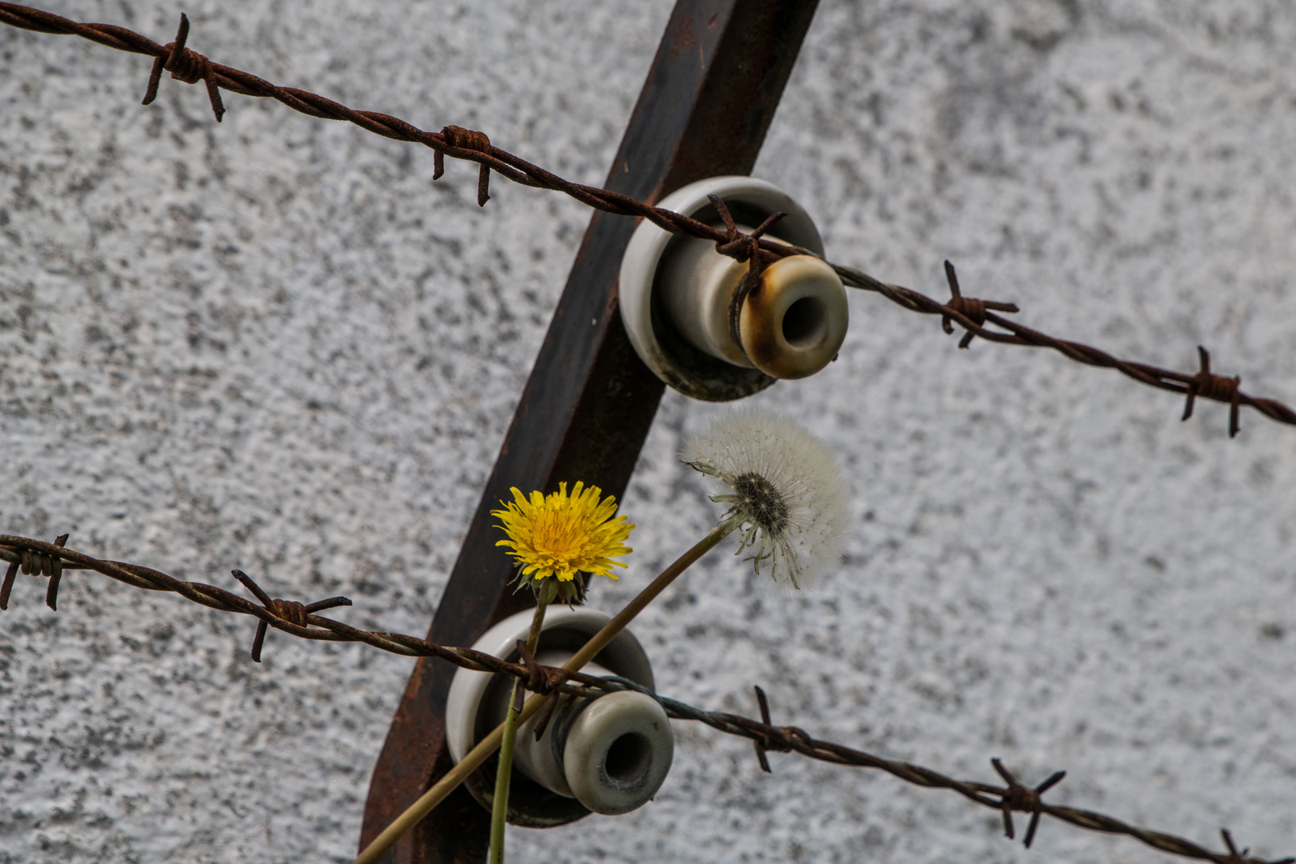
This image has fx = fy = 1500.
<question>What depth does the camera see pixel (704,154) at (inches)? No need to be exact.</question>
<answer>18 inches.</answer>
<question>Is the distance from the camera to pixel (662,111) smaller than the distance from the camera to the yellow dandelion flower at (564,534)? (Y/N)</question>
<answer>N.</answer>
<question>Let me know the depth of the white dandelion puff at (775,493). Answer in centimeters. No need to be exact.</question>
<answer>39 centimeters.</answer>
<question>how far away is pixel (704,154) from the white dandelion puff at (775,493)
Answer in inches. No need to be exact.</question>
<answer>5 inches.</answer>
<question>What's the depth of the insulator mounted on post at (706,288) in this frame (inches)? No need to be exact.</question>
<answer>16 inches.</answer>
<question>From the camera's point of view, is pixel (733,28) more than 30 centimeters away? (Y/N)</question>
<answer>Y.</answer>
